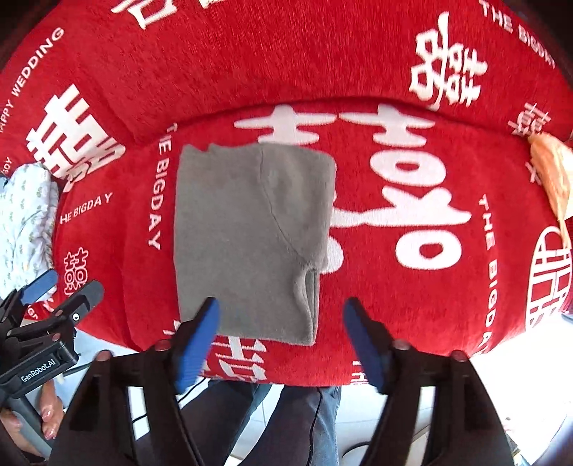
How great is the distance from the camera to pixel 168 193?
1.223ft

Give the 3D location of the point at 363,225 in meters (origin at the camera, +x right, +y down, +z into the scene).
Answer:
(0.117, -0.027, 0.298)

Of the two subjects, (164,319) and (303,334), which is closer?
(303,334)

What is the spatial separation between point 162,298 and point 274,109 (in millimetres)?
404

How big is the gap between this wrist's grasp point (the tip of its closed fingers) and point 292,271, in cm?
13.6

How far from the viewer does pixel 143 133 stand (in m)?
0.397

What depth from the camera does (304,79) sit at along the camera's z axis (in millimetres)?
273

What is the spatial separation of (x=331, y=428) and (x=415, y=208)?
41.9 centimetres

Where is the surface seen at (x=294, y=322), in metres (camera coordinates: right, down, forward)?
(0.016, 0.097, 0.262)

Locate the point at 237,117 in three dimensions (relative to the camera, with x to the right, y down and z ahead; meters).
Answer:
(-0.087, -0.247, 0.376)

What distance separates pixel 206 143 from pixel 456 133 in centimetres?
50.4

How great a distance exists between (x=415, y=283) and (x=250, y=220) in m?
0.251

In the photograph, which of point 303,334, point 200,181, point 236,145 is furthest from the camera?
point 236,145

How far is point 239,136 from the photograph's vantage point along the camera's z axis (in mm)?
365

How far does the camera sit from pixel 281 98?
33.3 centimetres

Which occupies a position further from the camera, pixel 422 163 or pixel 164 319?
pixel 164 319

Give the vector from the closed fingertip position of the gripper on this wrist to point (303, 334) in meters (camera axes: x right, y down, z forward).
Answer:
(0.026, 0.076, 0.128)

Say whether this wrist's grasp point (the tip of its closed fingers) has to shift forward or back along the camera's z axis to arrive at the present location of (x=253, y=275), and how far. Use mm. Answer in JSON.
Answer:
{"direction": "forward", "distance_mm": 146}

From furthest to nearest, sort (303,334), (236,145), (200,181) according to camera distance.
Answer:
1. (236,145)
2. (200,181)
3. (303,334)

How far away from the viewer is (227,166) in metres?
0.309

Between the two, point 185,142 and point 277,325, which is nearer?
point 277,325

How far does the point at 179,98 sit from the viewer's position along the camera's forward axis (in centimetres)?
30.4

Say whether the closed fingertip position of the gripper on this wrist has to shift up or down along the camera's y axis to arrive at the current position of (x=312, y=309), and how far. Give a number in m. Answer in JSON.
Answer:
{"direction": "down", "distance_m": 0.047}

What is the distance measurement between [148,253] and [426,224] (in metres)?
0.483

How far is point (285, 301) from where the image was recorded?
0.267 metres

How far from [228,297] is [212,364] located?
6.66 inches

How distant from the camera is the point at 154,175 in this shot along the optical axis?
15.52 inches
